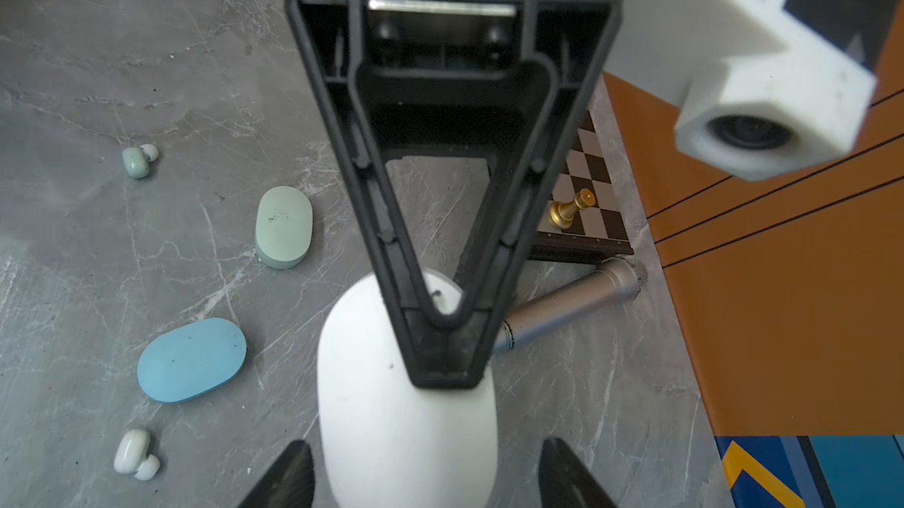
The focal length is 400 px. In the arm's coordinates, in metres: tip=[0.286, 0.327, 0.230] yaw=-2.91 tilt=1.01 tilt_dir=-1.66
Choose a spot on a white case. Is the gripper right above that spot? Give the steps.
White case: at (406, 441)
Going straight down, the gripper lands at: (422, 458)
Offset right in the picture ≈ -0.008 m
Offset up in the picture ≈ 0.003 m
Picture right, in the arm's axes = (cos(yaw), sin(yaw)) = (cos(-2.91), sin(-2.91)) = (-0.973, -0.230)
Picture up, in the arm's axes = (-sin(yaw), cos(yaw)) = (0.230, -0.973)
Move = offset right × picture right + offset up × picture up = -0.008 × (-0.973, -0.230) + 0.003 × (0.230, -0.973) = (0.008, -0.001) m
Target = tip + move = (0.286, 0.327) + (0.008, -0.001) = (0.294, 0.326) m
Distance to move = √(0.008² + (-0.001)²) = 0.008 m
Lined up (within 0.02 m)? 0.008 < 0.02, so yes
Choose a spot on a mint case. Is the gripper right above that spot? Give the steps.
Mint case: at (283, 227)
Going straight down, the gripper lands at: (422, 458)
Offset right in the picture ≈ -0.020 m
Offset up in the picture ≈ 0.139 m
Picture right, in the arm's axes = (cos(yaw), sin(yaw)) = (cos(-2.91), sin(-2.91)) = (-0.973, -0.230)
Picture up, in the arm's axes = (-sin(yaw), cos(yaw)) = (0.230, -0.973)
Move = offset right × picture right + offset up × picture up = -0.020 × (-0.973, -0.230) + 0.139 × (0.230, -0.973) = (0.051, -0.131) m
Target = tip + move = (0.286, 0.327) + (0.051, -0.131) = (0.337, 0.196) m
Distance to move = √(0.051² + (-0.131)²) = 0.141 m
Lined up (within 0.02 m)? 0.141 ≥ 0.02, so no
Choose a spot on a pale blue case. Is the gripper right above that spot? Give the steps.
Pale blue case: at (191, 359)
Going straight down, the gripper lands at: (422, 458)
Offset right in the picture ≈ -0.060 m
Offset up in the picture ≈ 0.047 m
Picture right, in the arm's axes = (cos(yaw), sin(yaw)) = (cos(-2.91), sin(-2.91)) = (-0.973, -0.230)
Picture up, in the arm's axes = (-sin(yaw), cos(yaw)) = (0.230, -0.973)
Move = offset right × picture right + offset up × picture up = -0.060 × (-0.973, -0.230) + 0.047 × (0.230, -0.973) = (0.069, -0.032) m
Target = tip + move = (0.286, 0.327) + (0.069, -0.032) = (0.355, 0.295) m
Distance to move = √(0.069² + (-0.032)²) = 0.076 m
Lined up (within 0.02 m)? 0.076 ≥ 0.02, so no
